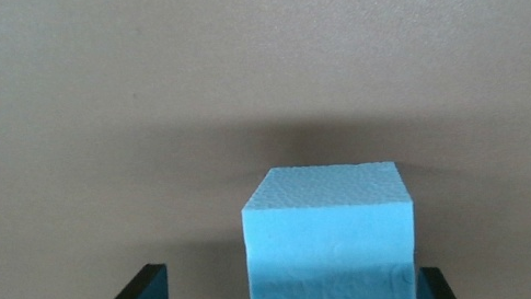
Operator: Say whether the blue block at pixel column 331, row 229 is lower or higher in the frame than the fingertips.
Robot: Higher.
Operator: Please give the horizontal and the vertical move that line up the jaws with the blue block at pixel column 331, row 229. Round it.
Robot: 0.01 m to the right, then 0.03 m up.
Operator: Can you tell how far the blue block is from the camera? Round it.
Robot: 0.14 m.
